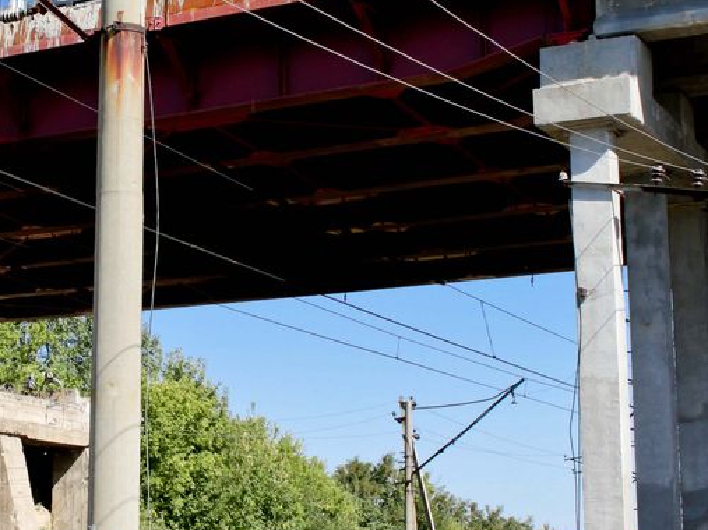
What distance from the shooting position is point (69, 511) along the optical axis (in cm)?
4996

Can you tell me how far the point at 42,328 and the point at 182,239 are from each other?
161ft

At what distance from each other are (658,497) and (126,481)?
11.6 metres

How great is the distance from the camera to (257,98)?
2225cm

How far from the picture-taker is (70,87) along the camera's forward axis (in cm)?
2355

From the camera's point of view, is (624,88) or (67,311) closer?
(624,88)

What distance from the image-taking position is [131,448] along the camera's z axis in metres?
11.7

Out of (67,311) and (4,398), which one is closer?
(67,311)

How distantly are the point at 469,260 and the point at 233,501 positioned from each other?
111ft

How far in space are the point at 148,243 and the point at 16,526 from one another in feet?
58.8

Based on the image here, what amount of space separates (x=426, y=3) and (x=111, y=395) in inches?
446

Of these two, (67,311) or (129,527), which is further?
(67,311)

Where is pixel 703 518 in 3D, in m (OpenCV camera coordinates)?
(5.59, 4.09, 24.94)

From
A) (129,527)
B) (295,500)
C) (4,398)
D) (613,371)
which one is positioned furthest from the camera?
(295,500)

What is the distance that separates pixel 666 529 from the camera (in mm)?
21465

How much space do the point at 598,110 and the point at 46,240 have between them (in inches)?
585

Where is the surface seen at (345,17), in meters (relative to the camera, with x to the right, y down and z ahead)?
(-0.13, -3.64, 21.89)

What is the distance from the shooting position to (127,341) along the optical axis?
1204cm

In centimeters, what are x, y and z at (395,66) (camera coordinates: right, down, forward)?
(59, -287, 2156)

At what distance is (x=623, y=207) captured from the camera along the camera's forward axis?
23296 mm

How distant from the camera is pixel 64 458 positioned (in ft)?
167

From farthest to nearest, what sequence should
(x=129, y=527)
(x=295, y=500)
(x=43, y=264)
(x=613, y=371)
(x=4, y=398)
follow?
(x=295, y=500) → (x=4, y=398) → (x=43, y=264) → (x=613, y=371) → (x=129, y=527)

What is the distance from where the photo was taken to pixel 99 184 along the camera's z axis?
484 inches
